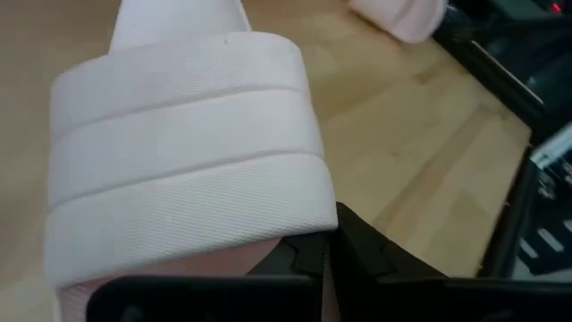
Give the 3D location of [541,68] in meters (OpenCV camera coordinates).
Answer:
(0.413, -0.156, 0.468)

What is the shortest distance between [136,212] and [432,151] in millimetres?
317

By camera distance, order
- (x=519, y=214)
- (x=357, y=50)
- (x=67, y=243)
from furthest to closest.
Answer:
1. (x=357, y=50)
2. (x=519, y=214)
3. (x=67, y=243)

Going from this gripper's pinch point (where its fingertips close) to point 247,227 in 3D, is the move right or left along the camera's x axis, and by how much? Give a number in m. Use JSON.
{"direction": "left", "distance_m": 0.021}

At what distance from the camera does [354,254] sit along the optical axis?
0.214ft

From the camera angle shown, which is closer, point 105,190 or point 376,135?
point 105,190

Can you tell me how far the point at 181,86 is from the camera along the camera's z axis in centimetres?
8.7

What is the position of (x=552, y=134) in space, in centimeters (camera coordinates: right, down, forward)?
(40.5, -4.5, 43.8)

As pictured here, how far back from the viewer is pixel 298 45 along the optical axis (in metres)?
0.321

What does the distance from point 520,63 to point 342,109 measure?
15.90 inches

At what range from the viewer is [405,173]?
0.904ft

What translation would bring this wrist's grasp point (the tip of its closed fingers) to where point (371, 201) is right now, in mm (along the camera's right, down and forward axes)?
(57, 12, 125)

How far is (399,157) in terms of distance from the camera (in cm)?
28.5

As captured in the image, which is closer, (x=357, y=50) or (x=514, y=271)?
(x=514, y=271)

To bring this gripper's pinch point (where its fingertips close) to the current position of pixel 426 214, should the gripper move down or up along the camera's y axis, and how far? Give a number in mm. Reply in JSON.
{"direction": "down", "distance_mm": 26}

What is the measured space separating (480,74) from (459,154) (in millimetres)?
253

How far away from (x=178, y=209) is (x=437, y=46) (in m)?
0.590

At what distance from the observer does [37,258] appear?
0.123 metres

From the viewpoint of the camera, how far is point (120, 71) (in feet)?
0.292

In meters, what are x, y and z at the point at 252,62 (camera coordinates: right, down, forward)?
(-0.011, -0.032, 0.092)

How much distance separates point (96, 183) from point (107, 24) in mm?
191

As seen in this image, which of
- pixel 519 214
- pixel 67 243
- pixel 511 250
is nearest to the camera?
pixel 67 243

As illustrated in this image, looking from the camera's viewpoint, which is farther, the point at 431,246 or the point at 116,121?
the point at 431,246

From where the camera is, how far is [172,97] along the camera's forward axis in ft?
0.282

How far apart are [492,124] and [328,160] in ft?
1.141

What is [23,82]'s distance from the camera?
0.162 meters

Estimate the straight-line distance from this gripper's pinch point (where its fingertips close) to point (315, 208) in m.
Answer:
0.030
